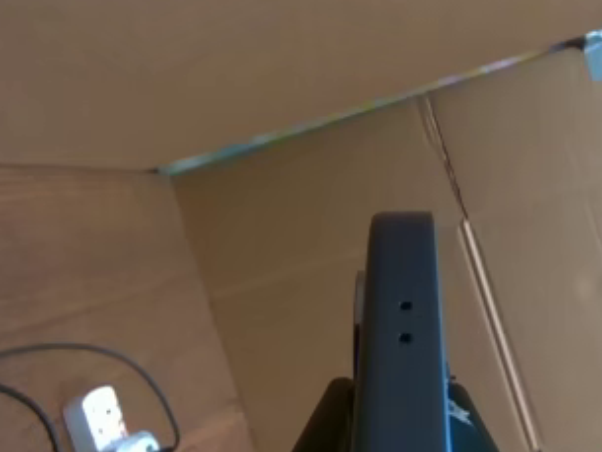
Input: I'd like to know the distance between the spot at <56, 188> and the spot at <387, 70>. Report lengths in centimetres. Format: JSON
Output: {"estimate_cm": 42.2}
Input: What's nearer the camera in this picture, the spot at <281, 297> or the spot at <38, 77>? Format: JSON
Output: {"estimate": "spot at <38, 77>"}
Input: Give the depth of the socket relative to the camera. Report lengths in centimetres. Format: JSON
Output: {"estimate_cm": 71.4}
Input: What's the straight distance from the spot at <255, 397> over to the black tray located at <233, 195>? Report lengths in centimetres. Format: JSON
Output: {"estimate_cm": null}
